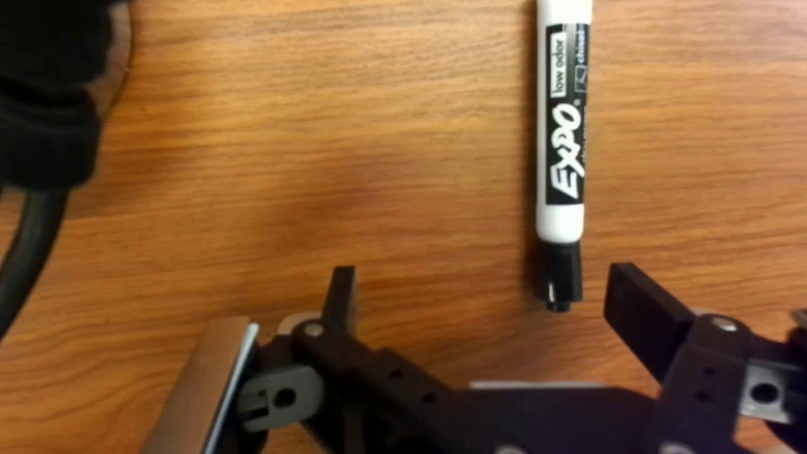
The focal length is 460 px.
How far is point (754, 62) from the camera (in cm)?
18.9
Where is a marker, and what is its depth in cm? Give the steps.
Position in the image: (558, 279)
Endpoints: (538, 155), (584, 156)
Apparent span = √((584 − 538)² + (156 − 155)²) = 46 px
Actual span ≈ 1.7 cm
Depth = focal length × actual span ÷ apparent span = 460 × 1.7 ÷ 46 = 17.0 cm
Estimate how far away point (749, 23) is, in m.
0.186
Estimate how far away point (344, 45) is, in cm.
17.5
